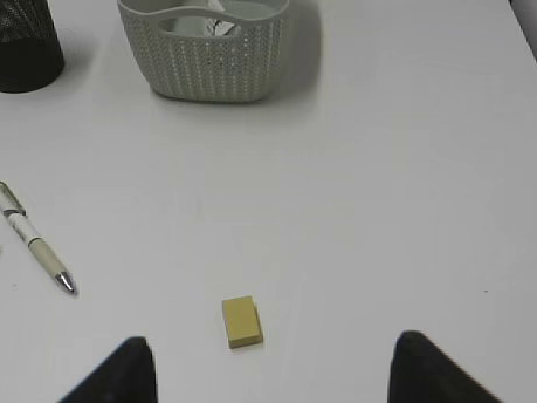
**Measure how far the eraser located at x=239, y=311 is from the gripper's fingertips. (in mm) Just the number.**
261

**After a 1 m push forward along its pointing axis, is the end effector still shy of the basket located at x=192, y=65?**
no

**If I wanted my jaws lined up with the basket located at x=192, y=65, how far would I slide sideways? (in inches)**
2.5 to the left

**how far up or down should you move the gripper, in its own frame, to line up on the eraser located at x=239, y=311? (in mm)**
116 down

